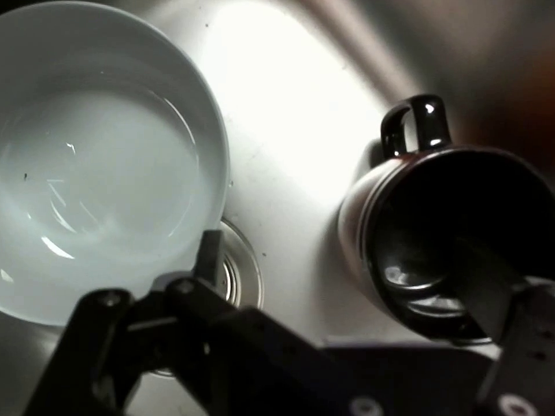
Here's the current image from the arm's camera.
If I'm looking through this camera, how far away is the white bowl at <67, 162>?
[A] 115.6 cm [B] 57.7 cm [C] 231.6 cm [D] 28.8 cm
D

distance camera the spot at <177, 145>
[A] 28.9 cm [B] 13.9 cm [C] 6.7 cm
A

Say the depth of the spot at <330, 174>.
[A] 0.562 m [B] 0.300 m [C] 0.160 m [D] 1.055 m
B

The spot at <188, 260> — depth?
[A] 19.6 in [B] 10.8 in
B

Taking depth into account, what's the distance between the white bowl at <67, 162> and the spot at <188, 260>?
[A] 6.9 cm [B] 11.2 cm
B

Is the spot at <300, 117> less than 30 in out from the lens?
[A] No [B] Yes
B

